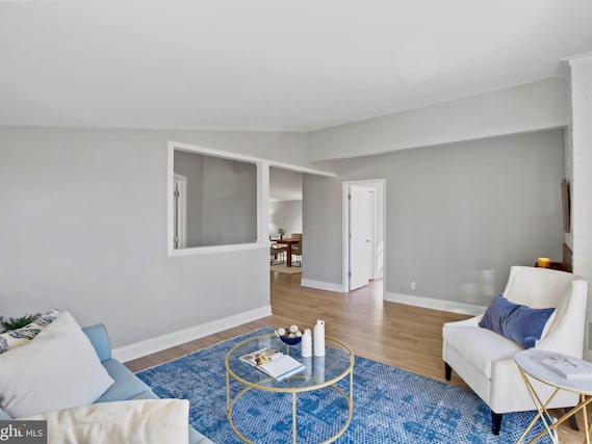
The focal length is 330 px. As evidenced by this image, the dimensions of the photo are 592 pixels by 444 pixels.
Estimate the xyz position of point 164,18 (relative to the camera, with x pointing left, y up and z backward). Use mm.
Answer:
(658, 1027, -1699)

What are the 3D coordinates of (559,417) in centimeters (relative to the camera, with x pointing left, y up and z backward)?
(-182, -135, -223)

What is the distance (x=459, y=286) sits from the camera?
4631 mm

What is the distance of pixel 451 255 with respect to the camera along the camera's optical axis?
472 cm

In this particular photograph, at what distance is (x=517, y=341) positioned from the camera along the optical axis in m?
2.27

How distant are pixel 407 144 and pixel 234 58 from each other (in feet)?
8.37

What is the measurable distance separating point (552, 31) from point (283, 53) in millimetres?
1827

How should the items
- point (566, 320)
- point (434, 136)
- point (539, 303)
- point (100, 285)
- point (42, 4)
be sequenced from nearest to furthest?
point (42, 4), point (566, 320), point (539, 303), point (100, 285), point (434, 136)

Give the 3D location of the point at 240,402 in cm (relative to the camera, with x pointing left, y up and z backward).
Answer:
(40, -133, -245)

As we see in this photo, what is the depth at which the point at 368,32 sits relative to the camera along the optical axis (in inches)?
80.2

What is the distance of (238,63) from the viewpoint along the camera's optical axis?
7.58 ft

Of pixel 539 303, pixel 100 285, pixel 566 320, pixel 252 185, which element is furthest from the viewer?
pixel 252 185

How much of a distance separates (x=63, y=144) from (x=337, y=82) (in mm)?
2371

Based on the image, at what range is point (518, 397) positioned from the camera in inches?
80.6

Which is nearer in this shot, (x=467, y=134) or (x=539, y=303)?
(x=539, y=303)

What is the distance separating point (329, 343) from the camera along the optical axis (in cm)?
259

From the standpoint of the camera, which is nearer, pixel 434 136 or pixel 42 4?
pixel 42 4

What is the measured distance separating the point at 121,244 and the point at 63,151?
0.92 m

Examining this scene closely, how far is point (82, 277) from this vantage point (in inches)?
117

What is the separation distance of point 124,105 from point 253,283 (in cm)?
259

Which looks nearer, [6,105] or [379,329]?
[6,105]

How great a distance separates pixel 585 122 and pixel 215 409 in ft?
11.9

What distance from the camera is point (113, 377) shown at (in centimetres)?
199
